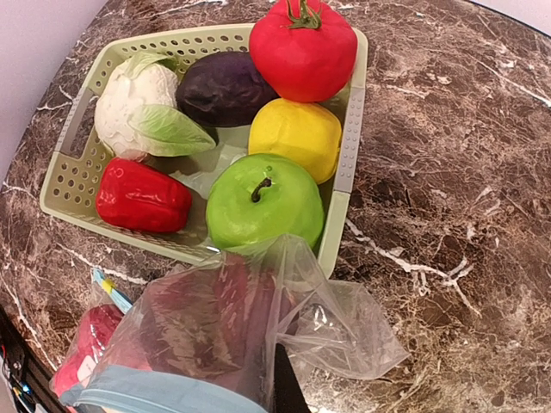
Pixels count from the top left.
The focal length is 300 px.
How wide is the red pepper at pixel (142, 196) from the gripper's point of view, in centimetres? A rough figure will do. Around 6 centimetres, I'd say.
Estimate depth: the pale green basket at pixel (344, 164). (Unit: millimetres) I'd estimate 180 millimetres.
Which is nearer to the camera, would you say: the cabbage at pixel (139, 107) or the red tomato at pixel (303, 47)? That's the red tomato.
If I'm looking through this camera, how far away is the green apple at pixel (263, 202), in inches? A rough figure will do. Somewhere near 7 inches.
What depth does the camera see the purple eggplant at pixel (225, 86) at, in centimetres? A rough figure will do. 23 centimetres or so.
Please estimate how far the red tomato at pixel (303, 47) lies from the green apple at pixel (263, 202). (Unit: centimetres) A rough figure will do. About 10 centimetres.
